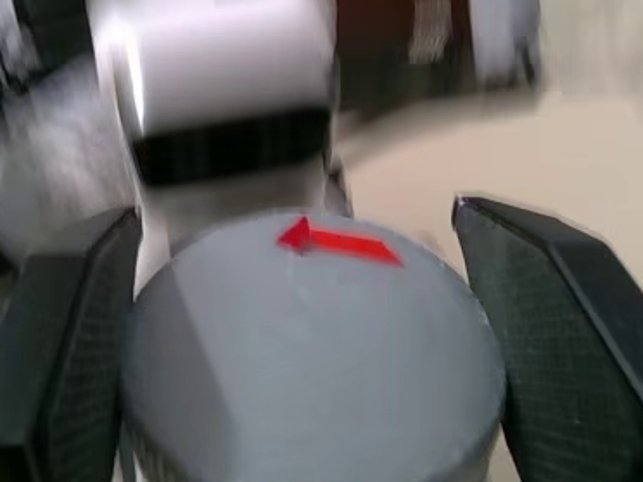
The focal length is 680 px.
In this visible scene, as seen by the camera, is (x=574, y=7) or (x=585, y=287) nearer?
(x=585, y=287)

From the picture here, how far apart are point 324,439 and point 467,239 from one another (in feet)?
0.134

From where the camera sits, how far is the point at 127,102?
0.374 feet

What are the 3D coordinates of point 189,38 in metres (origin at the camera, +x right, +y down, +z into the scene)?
(-0.023, -0.035, 0.113)

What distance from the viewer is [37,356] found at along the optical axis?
0.200 ft

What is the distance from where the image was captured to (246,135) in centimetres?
12.0

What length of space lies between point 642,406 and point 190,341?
4.8 cm

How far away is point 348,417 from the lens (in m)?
0.077

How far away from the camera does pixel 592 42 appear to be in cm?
99.9

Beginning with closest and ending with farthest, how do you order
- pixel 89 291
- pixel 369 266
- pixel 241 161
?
pixel 89 291 → pixel 369 266 → pixel 241 161

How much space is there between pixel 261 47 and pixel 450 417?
6.8 centimetres

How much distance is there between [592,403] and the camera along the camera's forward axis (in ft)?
0.230

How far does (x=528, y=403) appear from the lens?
84 millimetres

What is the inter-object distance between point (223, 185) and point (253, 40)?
0.029m

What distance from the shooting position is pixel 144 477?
3.18 inches

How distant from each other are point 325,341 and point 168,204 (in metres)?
0.060

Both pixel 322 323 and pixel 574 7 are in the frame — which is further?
pixel 574 7

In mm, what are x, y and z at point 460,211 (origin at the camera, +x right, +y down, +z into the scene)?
(20, -5, 105)

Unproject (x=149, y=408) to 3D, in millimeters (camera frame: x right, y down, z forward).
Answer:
(-20, 19, 78)

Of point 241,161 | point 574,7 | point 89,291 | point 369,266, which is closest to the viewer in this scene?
point 89,291

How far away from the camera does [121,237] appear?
0.277ft
